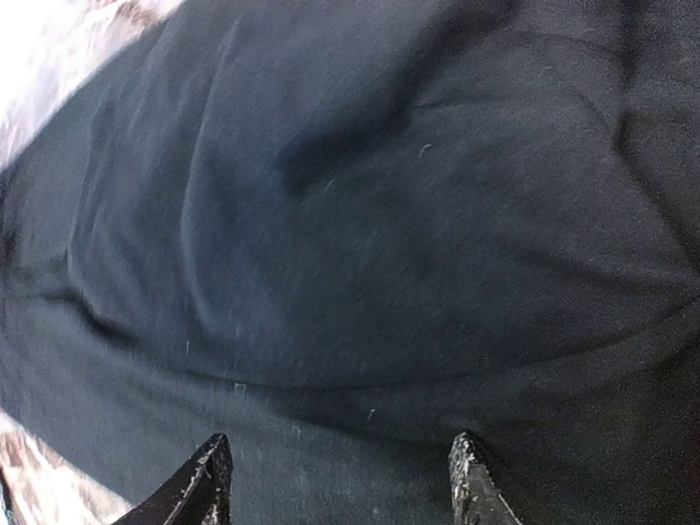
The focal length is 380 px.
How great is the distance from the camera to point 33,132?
0.273 metres

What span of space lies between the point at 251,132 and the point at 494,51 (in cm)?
9.2

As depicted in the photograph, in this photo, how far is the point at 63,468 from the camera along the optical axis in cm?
20.7

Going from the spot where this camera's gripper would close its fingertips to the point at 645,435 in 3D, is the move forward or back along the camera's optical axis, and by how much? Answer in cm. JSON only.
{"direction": "back", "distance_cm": 2.2}

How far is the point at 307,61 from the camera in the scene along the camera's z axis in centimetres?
12.7

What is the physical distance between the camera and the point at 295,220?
0.125 m

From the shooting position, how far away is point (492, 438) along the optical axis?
0.092 m

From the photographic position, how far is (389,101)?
0.363 feet

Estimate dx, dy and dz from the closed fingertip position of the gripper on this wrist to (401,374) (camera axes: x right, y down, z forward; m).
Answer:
(0.018, -0.019, 0.012)

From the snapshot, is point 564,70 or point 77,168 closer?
point 564,70

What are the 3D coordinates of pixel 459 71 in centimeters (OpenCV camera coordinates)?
(3.8, -6.0, 10.3)

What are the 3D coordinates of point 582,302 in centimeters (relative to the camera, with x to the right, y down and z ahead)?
(6.4, 1.0, 8.5)

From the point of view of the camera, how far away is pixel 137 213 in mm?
167

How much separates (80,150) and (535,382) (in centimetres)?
28.3

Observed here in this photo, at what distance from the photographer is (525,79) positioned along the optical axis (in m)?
0.095

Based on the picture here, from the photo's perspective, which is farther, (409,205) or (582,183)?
(409,205)

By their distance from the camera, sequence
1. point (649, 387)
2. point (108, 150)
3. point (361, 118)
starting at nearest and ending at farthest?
point (649, 387), point (361, 118), point (108, 150)

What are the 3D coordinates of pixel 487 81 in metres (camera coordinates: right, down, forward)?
(0.045, -0.056, 0.100)

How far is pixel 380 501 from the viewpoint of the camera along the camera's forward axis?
10.3 centimetres

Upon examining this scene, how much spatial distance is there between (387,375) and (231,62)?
0.143m

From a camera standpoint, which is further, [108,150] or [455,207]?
[108,150]

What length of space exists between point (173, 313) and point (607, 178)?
16.6cm

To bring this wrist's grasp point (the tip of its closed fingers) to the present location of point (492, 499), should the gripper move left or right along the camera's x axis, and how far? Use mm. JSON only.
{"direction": "right", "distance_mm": 32}

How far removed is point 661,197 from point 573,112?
35 mm

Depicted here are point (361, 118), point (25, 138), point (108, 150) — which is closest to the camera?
point (361, 118)

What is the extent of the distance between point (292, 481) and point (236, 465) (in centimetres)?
2.6

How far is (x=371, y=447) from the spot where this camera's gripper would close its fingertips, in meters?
0.017
